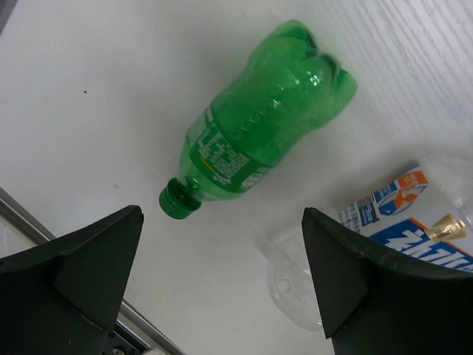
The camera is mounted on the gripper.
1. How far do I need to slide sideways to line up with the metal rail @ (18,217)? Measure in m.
Left by 0.255 meters.
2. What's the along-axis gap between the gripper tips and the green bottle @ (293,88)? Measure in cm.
5.4 centimeters.
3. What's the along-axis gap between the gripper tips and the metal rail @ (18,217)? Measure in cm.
10.3 centimeters.
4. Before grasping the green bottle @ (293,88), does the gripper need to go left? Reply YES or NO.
NO.
